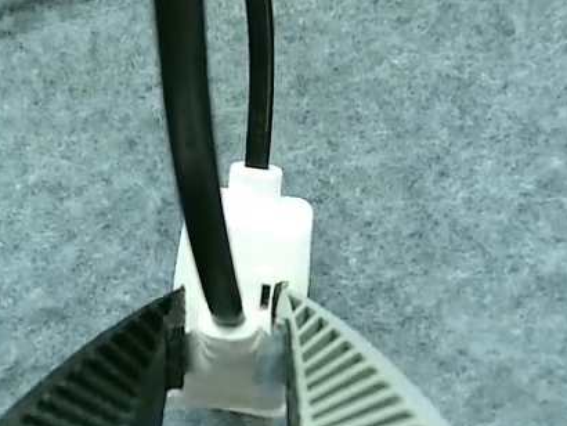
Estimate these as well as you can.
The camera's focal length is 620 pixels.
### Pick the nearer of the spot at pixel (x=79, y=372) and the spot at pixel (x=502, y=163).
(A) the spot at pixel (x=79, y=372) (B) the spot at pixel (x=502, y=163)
A

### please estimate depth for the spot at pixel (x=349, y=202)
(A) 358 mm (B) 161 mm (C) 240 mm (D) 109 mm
B

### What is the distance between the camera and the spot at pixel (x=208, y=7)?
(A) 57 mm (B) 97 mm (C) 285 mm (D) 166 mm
D

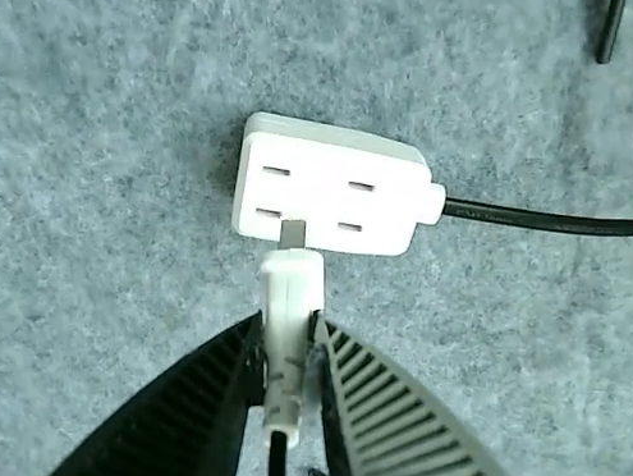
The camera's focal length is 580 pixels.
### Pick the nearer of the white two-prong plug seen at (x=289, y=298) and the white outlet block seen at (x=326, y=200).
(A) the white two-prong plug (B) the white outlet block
A

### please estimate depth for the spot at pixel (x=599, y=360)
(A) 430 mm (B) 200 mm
B

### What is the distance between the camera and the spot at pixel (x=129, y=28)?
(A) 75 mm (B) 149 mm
B

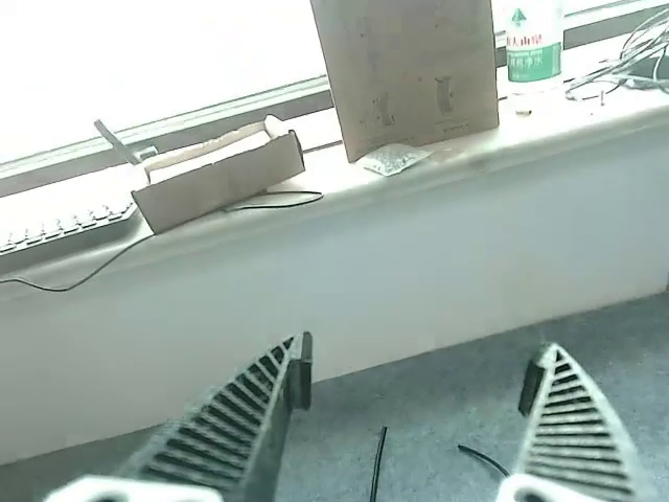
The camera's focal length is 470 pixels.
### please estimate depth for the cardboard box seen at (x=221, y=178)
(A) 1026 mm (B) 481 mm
B

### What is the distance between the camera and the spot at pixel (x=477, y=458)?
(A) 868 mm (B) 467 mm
B

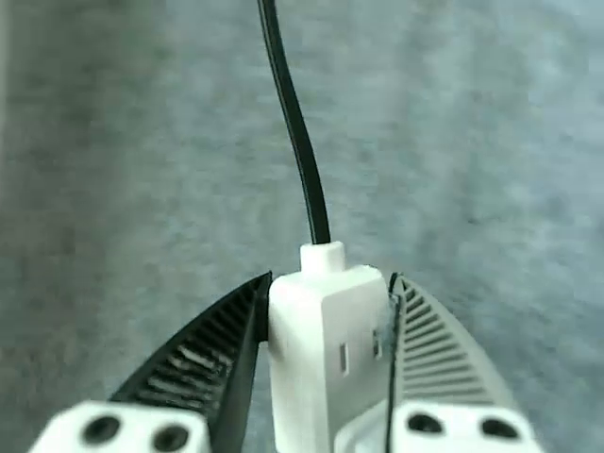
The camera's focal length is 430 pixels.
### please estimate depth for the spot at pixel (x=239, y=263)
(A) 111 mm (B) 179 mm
B

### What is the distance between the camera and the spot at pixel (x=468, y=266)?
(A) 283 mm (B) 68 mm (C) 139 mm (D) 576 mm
C

